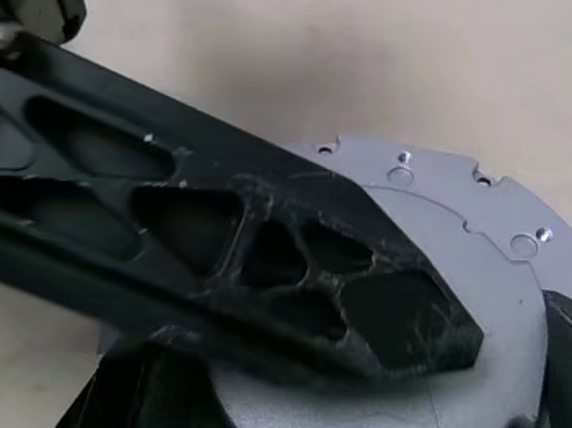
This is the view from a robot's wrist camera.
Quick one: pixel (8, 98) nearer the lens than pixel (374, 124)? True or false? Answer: true
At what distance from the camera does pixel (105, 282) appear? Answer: about 2.6 inches
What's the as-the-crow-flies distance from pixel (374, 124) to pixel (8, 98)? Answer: about 4.2 inches
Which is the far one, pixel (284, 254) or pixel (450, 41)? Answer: pixel (450, 41)
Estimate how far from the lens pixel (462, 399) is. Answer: about 3.5 inches
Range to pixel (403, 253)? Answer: about 3.1 inches
